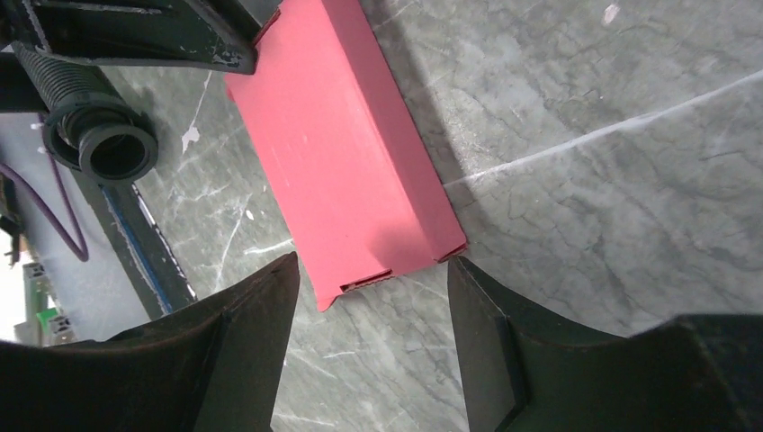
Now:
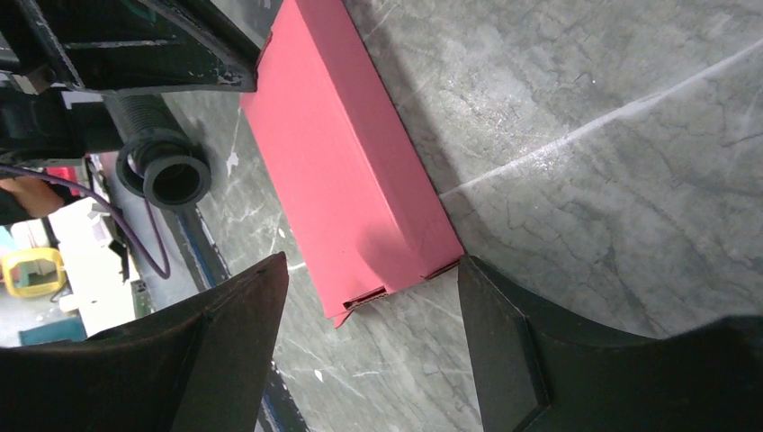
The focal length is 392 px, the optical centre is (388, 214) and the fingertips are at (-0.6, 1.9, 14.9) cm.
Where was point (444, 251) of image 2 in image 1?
[452, 238]
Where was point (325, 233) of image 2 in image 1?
[322, 216]
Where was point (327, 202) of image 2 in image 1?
[329, 186]
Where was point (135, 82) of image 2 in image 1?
[111, 50]
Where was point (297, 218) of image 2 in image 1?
[290, 202]
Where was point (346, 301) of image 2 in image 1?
[344, 283]
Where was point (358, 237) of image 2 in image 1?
[366, 224]
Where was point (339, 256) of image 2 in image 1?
[341, 241]
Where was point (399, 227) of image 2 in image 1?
[417, 217]
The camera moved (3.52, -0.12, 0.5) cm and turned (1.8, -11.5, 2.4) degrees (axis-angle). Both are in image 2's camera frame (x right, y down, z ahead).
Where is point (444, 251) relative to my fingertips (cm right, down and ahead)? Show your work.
In image 1: (452, 238)
Lens distortion: small
With the camera's turn undone = (452, 238) rotated by (-1.8, 11.5, -2.4) degrees = (538, 248)
Parallax in x = 538 − 444 = 94 px
Pixels from centre = 538 − 388 = 150 px
Depth = (focal length × move right − pixels from centre × move ahead) / parallax = (392 × 3.52 − 150 × 0.5) / 94 = (1379.84 − 75) / 94 = 1304.84 / 94 = 13.9 cm
Right of the camera = (x − centre x) × depth / focal length = (444 − 388) × 13.9 / 392 = 2.0 cm
Down from the camera = (y − centre y) × depth / focal length = (251 − 214) × 13.9 / 392 = 1.3 cm
Offset = (right, down, depth) − fingertips = (2.0, 1.3, 13.9) − (-0.6, 1.9, 14.9) = (2.6, -0.6, -1.0) cm
Between the fingers? maybe
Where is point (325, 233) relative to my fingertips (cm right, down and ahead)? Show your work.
In image 1: (322, 216)
Lens distortion: small
With the camera's turn undone = (322, 216) rotated by (-1.8, 11.5, -2.4) degrees = (402, 229)
Parallax in x = 402 − 325 = 77 px
Pixels from centre = 402 − 388 = 14 px
Depth = (focal length × move right − pixels from centre × move ahead) / parallax = (392 × 3.52 − 14 × 0.5) / 77 = (1379.84 − 7) / 77 = 1372.84 / 77 = 17.8 cm
Right of the camera = (x − centre x) × depth / focal length = (325 − 388) × 17.8 / 392 = -2.9 cm
Down from the camera = (y − centre y) × depth / focal length = (233 − 214) × 17.8 / 392 = 0.9 cm
Offset = (right, down, depth) − fingertips = (-2.9, 0.9, 17.8) − (-0.6, 1.9, 14.9) = (-2.3, -1.0, 2.9) cm
Between the fingers? no
